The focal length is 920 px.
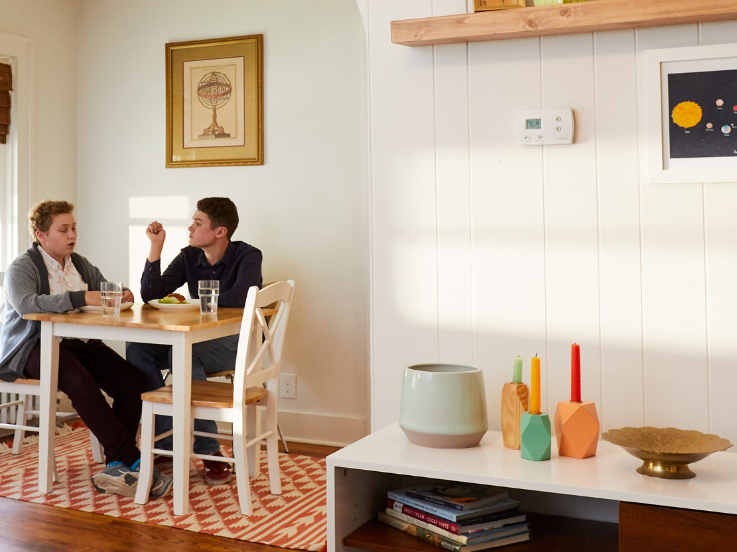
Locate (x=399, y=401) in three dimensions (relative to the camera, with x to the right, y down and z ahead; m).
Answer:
(0.07, 0.29, 2.17)

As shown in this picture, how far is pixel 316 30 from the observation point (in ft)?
13.4

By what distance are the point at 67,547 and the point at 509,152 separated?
163 centimetres

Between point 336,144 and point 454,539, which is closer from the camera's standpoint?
point 454,539

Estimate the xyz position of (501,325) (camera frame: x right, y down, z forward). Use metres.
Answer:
(0.28, 0.11, 2.08)

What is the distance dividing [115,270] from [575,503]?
9.81 feet

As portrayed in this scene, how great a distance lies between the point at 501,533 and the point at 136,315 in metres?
1.73

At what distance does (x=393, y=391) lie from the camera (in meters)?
2.17

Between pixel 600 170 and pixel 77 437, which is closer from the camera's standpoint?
pixel 600 170

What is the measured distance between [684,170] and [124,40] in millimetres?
3207

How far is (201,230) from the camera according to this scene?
148 inches

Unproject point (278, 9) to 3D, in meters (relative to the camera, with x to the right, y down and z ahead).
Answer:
(-0.41, -1.20, 4.13)

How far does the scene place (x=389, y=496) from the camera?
1831 millimetres

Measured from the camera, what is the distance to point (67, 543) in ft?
8.45

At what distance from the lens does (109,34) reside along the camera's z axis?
4.45 metres

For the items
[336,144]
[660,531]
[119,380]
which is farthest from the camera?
[336,144]

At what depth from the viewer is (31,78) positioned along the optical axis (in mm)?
4159

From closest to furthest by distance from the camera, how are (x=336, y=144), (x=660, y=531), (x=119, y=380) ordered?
1. (x=660, y=531)
2. (x=119, y=380)
3. (x=336, y=144)

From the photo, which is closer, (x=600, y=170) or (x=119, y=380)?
(x=600, y=170)

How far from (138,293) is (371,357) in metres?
2.47

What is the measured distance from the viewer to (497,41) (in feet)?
6.75

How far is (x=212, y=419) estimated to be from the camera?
299 centimetres

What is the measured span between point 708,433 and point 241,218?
2663 mm
